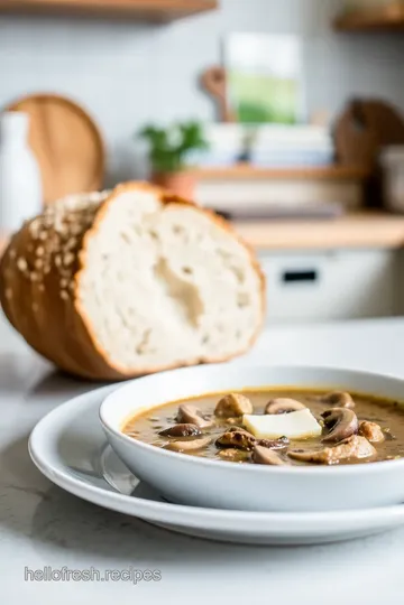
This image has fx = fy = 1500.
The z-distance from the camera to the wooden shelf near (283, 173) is 3.57 m.
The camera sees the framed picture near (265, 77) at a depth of 3.56 m.
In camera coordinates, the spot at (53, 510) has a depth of 1.69 m.
